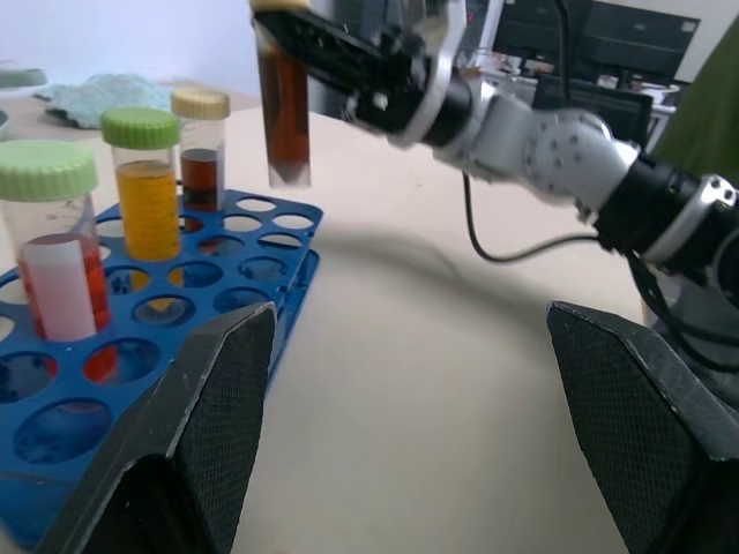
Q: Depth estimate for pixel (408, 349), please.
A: about 27.3 centimetres
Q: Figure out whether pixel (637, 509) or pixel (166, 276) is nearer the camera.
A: pixel (637, 509)
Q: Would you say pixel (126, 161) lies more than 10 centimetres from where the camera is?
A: yes
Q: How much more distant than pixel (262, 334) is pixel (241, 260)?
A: about 15.7 centimetres
